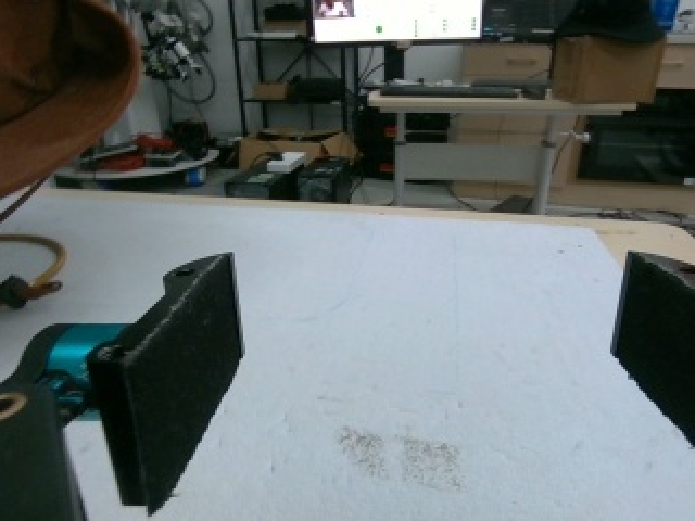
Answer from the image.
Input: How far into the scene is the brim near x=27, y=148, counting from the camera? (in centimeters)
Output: Around 27.1 centimeters.
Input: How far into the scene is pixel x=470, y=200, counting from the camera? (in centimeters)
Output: Around 259.0 centimeters.
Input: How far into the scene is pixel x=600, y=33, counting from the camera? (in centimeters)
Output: Around 126.9 centimeters.
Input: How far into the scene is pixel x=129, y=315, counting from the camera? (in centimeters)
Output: Around 30.1 centimeters.
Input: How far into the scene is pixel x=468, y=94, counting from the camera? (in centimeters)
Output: Around 148.8 centimeters.
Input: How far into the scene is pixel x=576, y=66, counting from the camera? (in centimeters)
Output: Around 133.2 centimeters.
